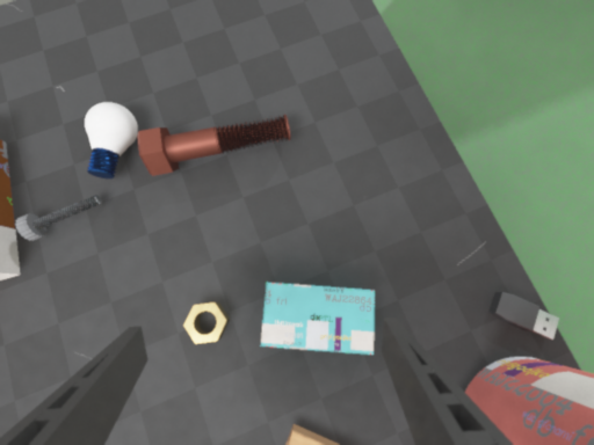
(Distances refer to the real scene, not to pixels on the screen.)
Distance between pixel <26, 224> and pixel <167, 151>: 8.6 centimeters
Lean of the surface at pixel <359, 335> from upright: 90 degrees
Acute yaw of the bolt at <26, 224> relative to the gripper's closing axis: 23 degrees
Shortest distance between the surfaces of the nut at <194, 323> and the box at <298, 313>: 2.0 centimeters
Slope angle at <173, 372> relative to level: 0 degrees
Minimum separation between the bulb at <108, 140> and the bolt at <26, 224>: 1.0 centimeters
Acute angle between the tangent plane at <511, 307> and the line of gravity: 87 degrees
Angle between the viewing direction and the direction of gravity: 13 degrees
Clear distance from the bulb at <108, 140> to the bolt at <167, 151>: 0.7 centimeters
